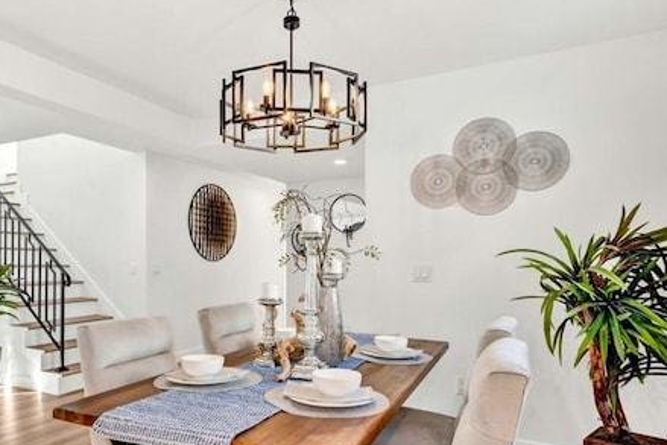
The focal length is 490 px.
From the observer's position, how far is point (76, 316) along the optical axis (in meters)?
4.91

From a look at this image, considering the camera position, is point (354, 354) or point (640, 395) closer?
point (354, 354)

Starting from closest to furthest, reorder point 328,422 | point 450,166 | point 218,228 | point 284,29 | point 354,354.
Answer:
point 328,422, point 354,354, point 284,29, point 450,166, point 218,228

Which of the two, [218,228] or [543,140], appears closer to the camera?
[543,140]

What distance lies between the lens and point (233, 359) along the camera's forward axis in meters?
2.10

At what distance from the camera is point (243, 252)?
6605mm

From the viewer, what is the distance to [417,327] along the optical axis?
338 cm

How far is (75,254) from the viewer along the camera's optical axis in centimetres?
533

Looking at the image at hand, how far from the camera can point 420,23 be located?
2800 millimetres

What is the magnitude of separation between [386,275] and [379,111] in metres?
1.18

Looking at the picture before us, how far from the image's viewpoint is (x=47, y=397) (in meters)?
3.91

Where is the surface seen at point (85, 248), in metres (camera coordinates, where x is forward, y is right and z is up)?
(5.26, -2.83, -0.29)

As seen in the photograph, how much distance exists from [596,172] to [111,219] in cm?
444

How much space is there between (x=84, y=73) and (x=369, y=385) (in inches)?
116

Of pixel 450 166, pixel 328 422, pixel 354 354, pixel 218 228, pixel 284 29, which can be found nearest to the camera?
pixel 328 422

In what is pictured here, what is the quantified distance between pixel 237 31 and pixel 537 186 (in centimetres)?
201

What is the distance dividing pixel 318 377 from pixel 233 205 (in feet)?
17.0

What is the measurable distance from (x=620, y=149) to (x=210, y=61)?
2.50 meters

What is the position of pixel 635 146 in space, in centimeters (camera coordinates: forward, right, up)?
(299, 166, 41)

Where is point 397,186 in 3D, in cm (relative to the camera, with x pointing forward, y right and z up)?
(354, 43, 25)

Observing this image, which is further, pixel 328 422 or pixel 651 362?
pixel 651 362

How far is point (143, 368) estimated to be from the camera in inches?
74.9

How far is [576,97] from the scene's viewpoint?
3.14 meters
